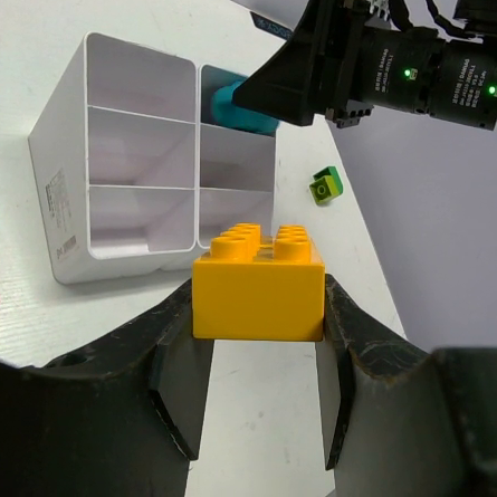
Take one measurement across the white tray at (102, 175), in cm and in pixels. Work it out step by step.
Real size ≈ 19.3 cm
Opposite edges: (33, 166), (253, 134)
Size in the image = √((253 - 33)² + (166 - 134)²) = 222 px
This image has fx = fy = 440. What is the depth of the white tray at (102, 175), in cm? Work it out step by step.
Distance = focal length · real size / size in the image = 440 · 19.3 / 222 = 38.3 cm
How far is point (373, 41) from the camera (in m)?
0.310
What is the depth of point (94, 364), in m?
0.070
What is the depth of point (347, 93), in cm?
31.9
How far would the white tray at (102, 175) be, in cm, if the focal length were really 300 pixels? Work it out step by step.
Distance = focal length · real size / size in the image = 300 · 19.3 / 222 = 26.1 cm
